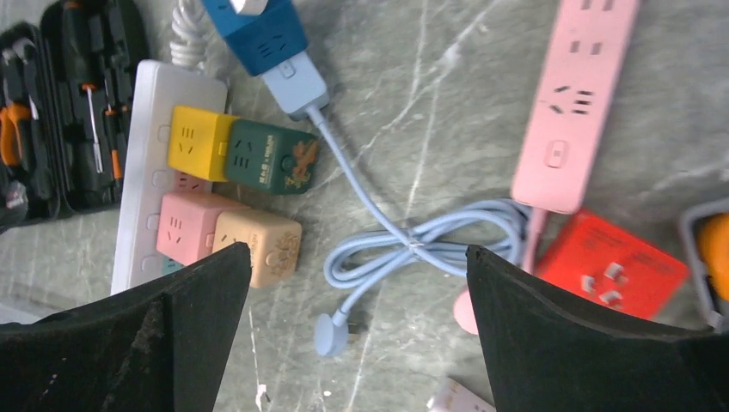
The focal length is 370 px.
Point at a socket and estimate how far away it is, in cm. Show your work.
Pixel: (593, 25)
Edges: (538, 90), (608, 109)
Span in pixels = √((608 - 538)² + (109 - 90)²) = 73 px
True span ≈ 4.5 cm
Depth = focal length × true span / span in pixels = 370 × 4.5 / 73 = 22.8 cm
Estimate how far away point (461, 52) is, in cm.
30.1
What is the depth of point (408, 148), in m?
0.32
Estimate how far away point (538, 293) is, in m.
0.09
